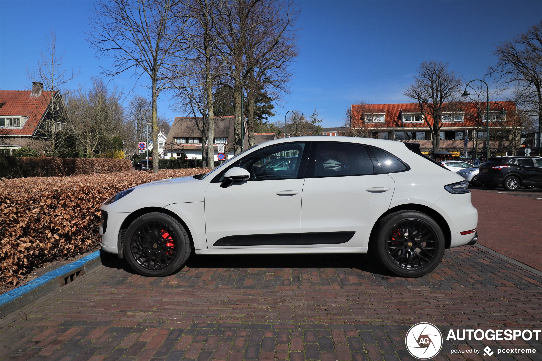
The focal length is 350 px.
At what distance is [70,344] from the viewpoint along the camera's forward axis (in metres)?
2.84

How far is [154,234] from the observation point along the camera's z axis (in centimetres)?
431

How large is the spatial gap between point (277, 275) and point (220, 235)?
0.89m

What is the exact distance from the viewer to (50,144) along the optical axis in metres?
25.8

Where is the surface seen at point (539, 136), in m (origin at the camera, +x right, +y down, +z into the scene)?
(18.82, -3.09, 24.75)

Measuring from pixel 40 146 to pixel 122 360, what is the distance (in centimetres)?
2818

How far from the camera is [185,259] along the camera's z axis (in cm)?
429

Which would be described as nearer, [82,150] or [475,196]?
[475,196]

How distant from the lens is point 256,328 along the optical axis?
10.1 ft

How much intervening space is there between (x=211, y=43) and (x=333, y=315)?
48.9 ft

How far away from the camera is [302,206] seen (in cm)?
416

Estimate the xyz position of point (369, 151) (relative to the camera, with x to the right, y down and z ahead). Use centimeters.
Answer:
(121, -36, 438)

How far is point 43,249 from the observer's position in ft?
14.8

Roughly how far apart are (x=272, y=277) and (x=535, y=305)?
272 centimetres

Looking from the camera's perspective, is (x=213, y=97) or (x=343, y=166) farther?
(x=213, y=97)

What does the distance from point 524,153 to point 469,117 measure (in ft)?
33.2

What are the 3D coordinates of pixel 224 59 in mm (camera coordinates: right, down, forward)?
(-2126, -5542, 16188)

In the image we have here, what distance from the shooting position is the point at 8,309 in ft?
11.2

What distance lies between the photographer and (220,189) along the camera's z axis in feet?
13.9

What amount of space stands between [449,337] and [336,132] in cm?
6155

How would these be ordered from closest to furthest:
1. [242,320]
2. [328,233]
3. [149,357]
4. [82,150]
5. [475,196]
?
1. [149,357]
2. [242,320]
3. [328,233]
4. [475,196]
5. [82,150]

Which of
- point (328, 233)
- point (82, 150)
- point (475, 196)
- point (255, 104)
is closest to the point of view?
point (328, 233)
